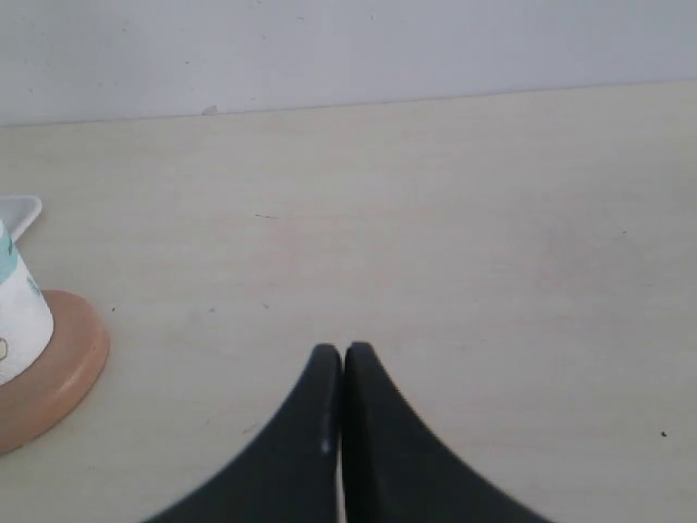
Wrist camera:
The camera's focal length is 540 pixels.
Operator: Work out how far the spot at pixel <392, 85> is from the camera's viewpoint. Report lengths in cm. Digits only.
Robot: 65.0
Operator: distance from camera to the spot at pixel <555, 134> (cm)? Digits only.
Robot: 55.1
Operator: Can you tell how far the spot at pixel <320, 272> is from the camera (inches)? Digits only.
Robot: 16.0
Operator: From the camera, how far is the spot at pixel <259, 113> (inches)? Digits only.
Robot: 26.4
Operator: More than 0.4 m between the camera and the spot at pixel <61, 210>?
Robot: yes
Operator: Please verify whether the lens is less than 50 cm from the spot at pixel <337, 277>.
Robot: yes
